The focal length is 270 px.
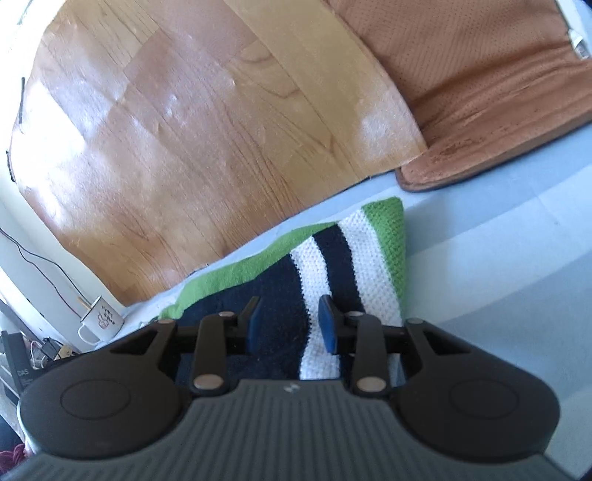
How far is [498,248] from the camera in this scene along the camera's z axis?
130mm

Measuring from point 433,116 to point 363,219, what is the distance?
0.585ft

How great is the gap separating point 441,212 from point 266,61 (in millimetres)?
248

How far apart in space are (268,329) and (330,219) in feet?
0.54

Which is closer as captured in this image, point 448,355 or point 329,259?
point 448,355

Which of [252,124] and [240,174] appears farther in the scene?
[240,174]

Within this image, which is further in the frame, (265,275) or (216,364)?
(265,275)

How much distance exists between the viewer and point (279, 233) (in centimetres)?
35.6

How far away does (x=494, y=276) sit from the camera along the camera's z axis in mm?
120

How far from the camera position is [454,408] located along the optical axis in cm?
4.3

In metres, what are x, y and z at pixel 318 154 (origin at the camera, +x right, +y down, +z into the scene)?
(0.038, -0.102, 0.327)

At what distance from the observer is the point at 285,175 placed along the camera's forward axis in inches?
14.04

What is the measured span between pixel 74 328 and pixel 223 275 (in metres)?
0.71

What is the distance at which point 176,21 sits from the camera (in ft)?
0.81

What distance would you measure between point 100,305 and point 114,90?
45.5cm

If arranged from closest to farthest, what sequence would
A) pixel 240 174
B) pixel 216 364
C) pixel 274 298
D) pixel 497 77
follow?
1. pixel 216 364
2. pixel 274 298
3. pixel 497 77
4. pixel 240 174

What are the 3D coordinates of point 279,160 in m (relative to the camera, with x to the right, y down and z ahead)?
(-0.011, -0.099, 0.346)

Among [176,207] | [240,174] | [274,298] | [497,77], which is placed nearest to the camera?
[274,298]

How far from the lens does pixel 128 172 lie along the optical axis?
39.5 cm

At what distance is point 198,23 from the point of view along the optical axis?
0.815 feet

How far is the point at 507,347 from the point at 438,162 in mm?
186

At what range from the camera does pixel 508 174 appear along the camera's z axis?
15.8cm

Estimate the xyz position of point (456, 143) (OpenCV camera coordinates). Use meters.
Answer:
(0.164, -0.092, 0.222)
